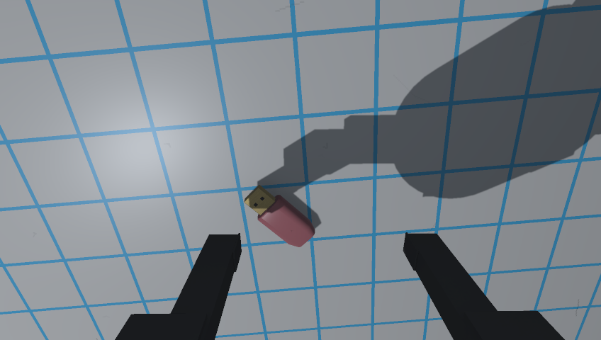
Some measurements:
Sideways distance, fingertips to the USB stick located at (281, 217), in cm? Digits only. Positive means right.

-2.1

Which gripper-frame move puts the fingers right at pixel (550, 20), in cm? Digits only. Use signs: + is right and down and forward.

[10.4, -9.7, 3.2]

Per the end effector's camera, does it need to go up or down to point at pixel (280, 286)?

down

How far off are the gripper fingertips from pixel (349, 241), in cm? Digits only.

4.7

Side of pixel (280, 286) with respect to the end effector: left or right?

left

